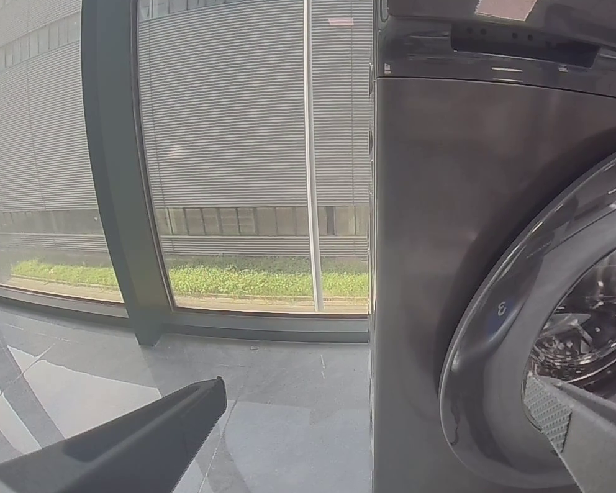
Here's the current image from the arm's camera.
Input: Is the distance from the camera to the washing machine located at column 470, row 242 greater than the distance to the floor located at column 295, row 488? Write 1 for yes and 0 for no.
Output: 0
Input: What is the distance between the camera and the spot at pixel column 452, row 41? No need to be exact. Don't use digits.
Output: Eighteen centimetres
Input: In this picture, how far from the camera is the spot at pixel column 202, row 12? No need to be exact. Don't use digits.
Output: Seventy-eight centimetres
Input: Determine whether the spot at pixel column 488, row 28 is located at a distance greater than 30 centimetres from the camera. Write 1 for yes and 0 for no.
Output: 0
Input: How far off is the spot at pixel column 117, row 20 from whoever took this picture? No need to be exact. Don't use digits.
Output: Seventy-five centimetres
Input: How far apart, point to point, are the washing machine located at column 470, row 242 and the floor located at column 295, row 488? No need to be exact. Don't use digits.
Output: Sixty-four centimetres
